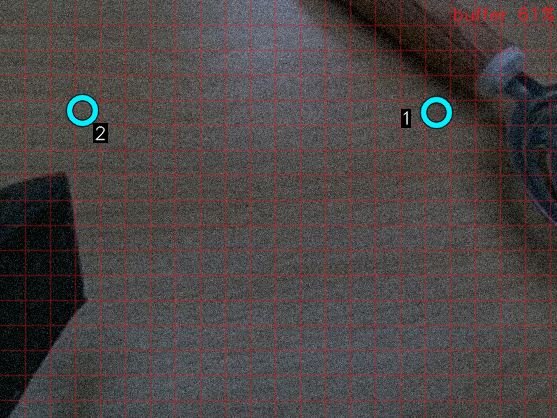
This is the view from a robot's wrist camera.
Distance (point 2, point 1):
0.103 meters
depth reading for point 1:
0.167 meters
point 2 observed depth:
0.146 meters
